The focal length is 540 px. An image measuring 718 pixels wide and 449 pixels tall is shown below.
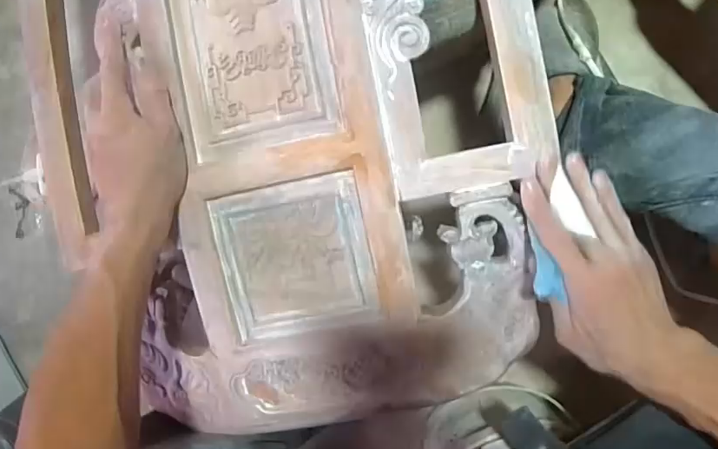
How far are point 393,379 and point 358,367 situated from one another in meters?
0.029

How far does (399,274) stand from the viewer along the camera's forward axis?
1.294 feet

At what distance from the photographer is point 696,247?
0.560 metres

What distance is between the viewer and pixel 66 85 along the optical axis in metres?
0.403

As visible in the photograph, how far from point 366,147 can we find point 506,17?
14.1cm

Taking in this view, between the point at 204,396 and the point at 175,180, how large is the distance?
18.2cm

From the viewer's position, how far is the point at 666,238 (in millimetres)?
581

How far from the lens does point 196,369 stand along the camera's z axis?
42.5 cm

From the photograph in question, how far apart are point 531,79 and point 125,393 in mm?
344

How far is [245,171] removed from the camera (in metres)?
0.401

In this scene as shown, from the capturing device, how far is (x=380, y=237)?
392 mm

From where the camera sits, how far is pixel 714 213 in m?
0.378

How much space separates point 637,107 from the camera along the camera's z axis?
16.70 inches

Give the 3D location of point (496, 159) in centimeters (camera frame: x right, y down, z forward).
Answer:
(9.9, -4.8, 37.7)

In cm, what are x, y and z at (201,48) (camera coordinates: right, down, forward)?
(-12.3, -13.2, 38.2)

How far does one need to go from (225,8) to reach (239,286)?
214mm

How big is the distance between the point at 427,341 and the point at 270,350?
124mm

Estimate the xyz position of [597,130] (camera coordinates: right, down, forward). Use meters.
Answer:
(0.215, -0.087, 0.446)
